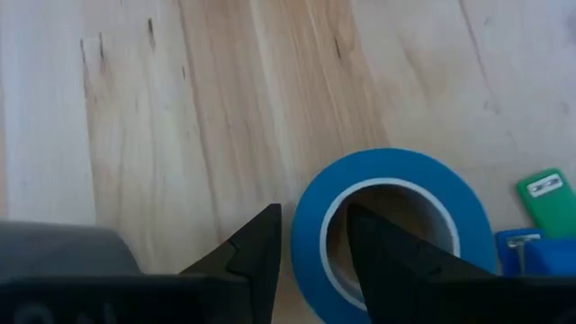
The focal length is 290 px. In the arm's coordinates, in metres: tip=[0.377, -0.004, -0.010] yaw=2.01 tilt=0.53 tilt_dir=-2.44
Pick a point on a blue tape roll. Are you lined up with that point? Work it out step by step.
Blue tape roll: at (396, 175)
Spot straight below the gripper: (316, 215)
Gap right in the picture ≈ 0.027 m
Gap up in the picture ≈ 0.013 m
Picture right, in the arm's axes = (cos(yaw), sin(yaw)) = (cos(2.01), sin(2.01)) = (-0.425, 0.905)
Picture up, in the arm's axes = (-sin(yaw), cos(yaw)) = (-0.905, -0.425)
Move = gap right * picture right + gap up * picture up = 0.027 * (-0.425, 0.905) + 0.013 * (-0.905, -0.425) = (-0.023, 0.019) m
New position = tip + move = (0.377, -0.004) + (-0.023, 0.019) = (0.354, 0.015) m
Length of the move = sqrt((-0.023)^2 + 0.019^2) = 0.030 m
Lined up (within 0.02 m)? 0.030 >= 0.02, so no
